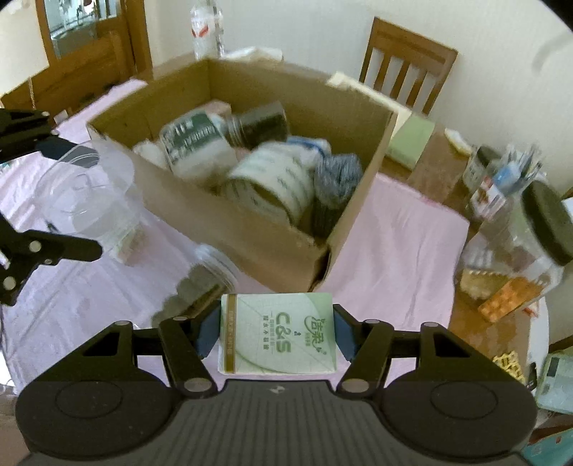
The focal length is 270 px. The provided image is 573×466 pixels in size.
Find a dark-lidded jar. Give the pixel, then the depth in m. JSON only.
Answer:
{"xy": [257, 123], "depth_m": 0.302}

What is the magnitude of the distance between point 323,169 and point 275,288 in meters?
0.116

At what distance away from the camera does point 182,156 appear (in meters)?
0.238

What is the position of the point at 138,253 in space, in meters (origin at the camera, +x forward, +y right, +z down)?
(0.253, -0.147, 0.007)

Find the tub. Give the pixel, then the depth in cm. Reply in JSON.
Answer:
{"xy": [86, 193], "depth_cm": 12.2}

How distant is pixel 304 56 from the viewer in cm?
109.9

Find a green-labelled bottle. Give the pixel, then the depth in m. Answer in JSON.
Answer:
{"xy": [195, 143], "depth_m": 0.241}

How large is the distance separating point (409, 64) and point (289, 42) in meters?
0.618

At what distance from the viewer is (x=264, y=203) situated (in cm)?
22.1

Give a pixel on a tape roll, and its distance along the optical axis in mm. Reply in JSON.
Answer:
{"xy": [272, 183], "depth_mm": 209}

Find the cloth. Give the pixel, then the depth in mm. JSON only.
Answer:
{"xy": [394, 244], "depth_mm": 282}

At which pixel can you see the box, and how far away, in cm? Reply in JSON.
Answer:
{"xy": [250, 229], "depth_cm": 17.3}

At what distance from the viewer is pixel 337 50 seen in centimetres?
98.7

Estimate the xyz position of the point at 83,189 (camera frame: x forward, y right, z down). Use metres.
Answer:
(0.122, -0.113, -0.033)

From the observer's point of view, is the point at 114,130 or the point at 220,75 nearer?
the point at 114,130

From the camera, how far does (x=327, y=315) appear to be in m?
0.122

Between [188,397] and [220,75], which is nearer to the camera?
[188,397]

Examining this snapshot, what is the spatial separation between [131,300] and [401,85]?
123.7 centimetres

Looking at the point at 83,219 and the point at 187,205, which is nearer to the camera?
the point at 83,219

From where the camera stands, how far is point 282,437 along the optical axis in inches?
1.58

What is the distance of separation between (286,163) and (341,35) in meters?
1.171

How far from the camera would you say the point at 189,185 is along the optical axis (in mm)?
171

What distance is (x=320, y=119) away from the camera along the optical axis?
31.2cm
